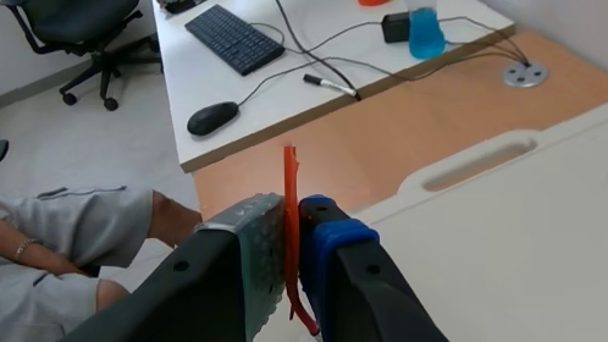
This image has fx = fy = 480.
From which side should air be blown at the blue solution to move it away from the photo's middle, left or right?
left
Should a rope on the blue solution be pulled rightwards to centre it in the frame?
no
